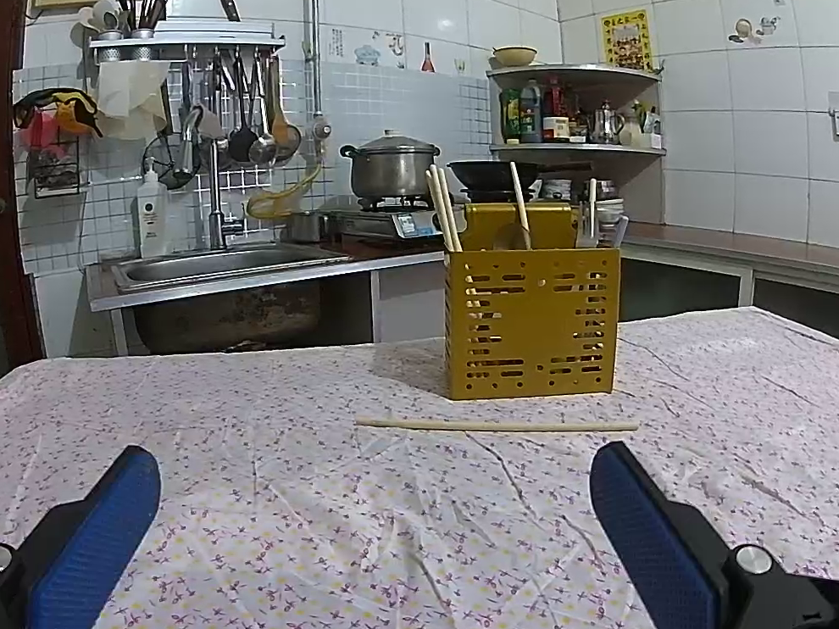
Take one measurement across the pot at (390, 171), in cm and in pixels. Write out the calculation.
Actual span ~ 24.0 cm
Edges: (350, 172), (435, 163)
Apparent span = sqrt((435 - 350)**2 + (172 - 163)**2) = 85 px
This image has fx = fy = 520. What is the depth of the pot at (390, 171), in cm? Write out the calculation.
Distance = focal length * actual span / apparent span = 520 * 24.0 / 85 = 146.8 cm
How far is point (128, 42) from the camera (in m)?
1.199
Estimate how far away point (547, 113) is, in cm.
192.8
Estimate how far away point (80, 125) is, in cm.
116.3
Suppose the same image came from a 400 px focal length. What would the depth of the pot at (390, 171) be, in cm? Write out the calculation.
Distance = focal length * actual span / apparent span = 400 * 24.0 / 85 = 112.9 cm
